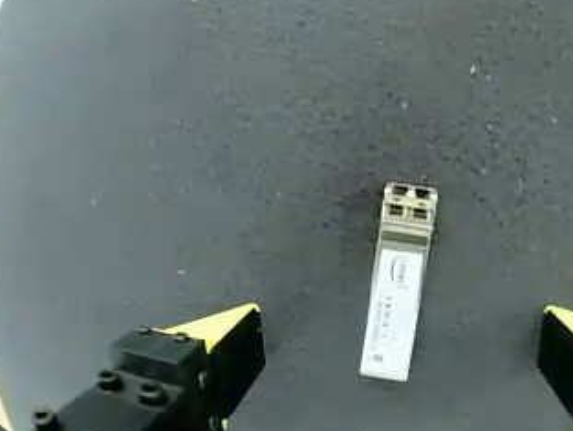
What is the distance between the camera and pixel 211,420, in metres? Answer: It's roughly 0.082 metres from the lens.
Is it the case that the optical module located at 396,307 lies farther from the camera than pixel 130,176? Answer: No
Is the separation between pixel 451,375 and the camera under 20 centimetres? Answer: Yes
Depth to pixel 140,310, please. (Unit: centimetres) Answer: 14.0 centimetres.
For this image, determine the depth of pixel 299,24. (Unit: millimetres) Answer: Depth: 111 millimetres.
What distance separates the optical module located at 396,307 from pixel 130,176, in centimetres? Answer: About 10.3 centimetres apart.
